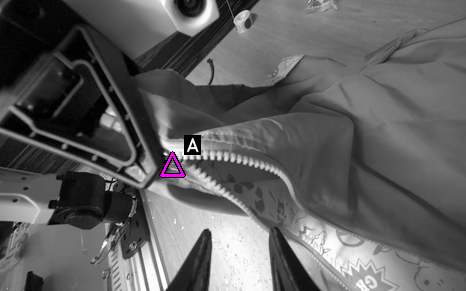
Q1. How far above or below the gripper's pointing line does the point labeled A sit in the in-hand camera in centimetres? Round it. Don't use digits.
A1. Four centimetres up.

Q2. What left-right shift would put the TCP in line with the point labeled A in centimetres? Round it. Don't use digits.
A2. Three centimetres to the left.

